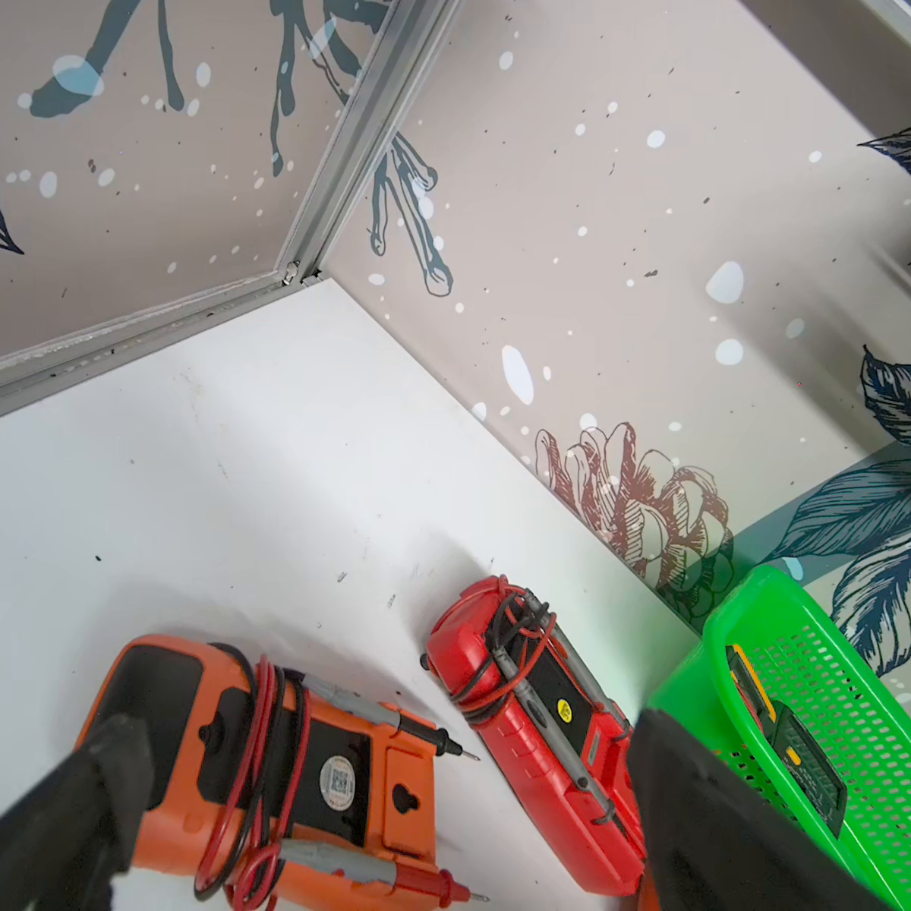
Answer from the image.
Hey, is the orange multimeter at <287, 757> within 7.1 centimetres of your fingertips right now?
no

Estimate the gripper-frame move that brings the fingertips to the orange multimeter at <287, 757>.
left 4.6 centimetres, down 12.8 centimetres, forward 8.0 centimetres

